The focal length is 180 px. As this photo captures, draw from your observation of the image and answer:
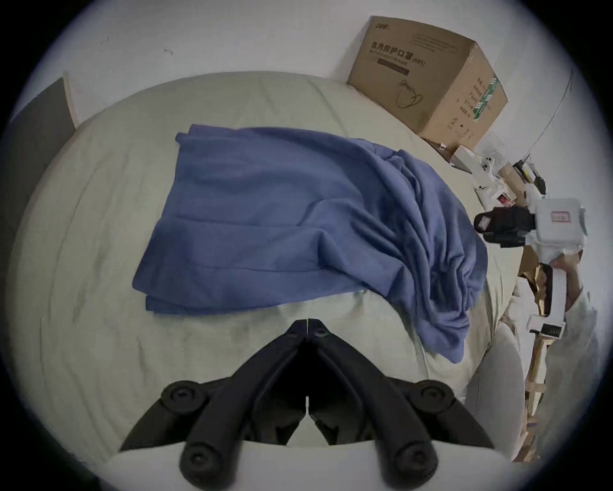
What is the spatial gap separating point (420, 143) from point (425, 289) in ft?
1.74

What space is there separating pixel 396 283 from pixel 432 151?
1.802 feet

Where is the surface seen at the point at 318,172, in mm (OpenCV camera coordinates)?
(15, -91, 212)

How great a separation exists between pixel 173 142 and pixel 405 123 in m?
0.76

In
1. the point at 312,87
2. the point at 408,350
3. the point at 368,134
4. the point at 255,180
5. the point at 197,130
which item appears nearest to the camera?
the point at 408,350

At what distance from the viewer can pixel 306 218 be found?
18.0 cm

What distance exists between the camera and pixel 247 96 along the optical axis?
0.33 m

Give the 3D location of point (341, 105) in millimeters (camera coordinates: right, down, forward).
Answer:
(102, -411, 422)

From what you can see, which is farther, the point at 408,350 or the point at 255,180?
the point at 255,180

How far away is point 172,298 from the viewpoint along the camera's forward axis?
0.12 metres

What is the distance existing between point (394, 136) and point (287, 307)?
484 millimetres

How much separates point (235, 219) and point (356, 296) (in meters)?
0.13

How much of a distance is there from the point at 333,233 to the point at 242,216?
9.1 centimetres

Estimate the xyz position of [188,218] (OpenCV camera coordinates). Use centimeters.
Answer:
(-11.4, -2.7, 15.0)

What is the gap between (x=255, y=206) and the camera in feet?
0.57

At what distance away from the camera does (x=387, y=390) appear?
0.05 meters

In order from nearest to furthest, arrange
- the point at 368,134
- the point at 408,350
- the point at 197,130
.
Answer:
1. the point at 408,350
2. the point at 197,130
3. the point at 368,134

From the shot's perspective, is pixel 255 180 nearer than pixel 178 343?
No

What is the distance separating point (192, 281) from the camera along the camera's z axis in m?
0.13

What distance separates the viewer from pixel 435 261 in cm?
19.3

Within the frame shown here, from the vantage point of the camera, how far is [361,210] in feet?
0.64

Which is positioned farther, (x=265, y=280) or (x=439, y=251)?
(x=439, y=251)

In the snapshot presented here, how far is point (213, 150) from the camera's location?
0.670 ft
